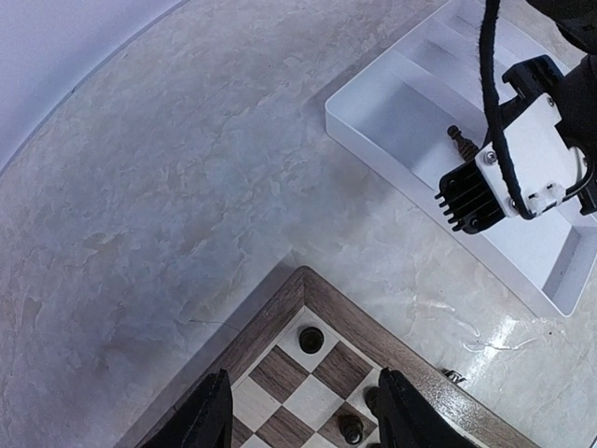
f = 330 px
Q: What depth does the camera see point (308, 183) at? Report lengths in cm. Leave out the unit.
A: 27.2
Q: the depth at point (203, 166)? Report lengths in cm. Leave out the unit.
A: 28.2
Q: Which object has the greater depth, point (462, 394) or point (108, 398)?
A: point (108, 398)
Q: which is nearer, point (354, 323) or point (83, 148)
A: point (354, 323)
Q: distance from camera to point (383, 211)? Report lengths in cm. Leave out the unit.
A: 26.1
